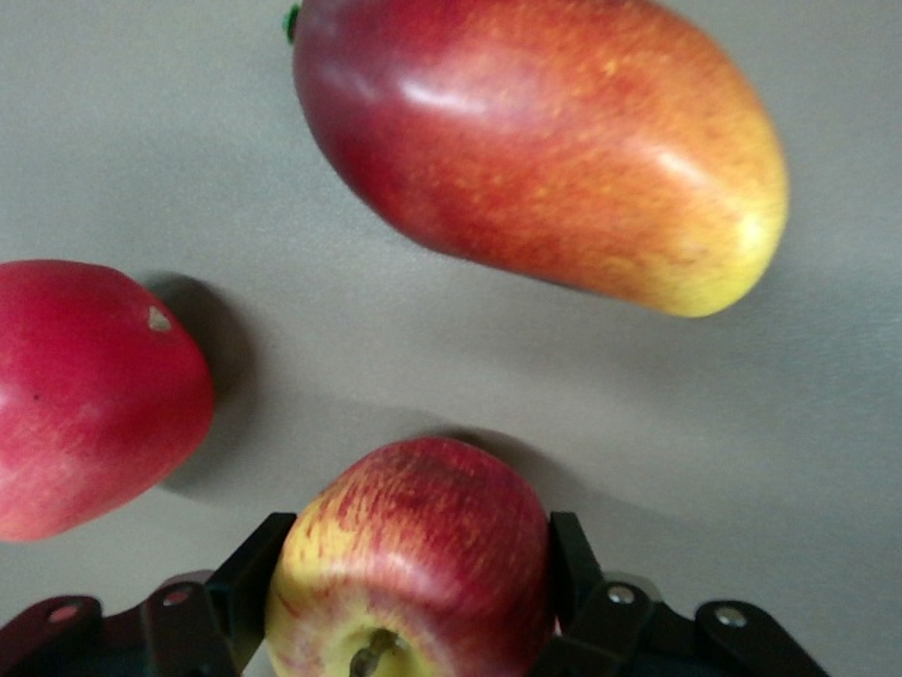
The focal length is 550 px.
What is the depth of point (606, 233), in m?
0.113
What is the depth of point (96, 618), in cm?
10.2
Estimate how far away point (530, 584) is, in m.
0.116
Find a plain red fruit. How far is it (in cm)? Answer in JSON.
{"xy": [83, 397], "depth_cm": 13.4}
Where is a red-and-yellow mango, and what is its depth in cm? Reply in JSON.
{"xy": [541, 148], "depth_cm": 10.6}
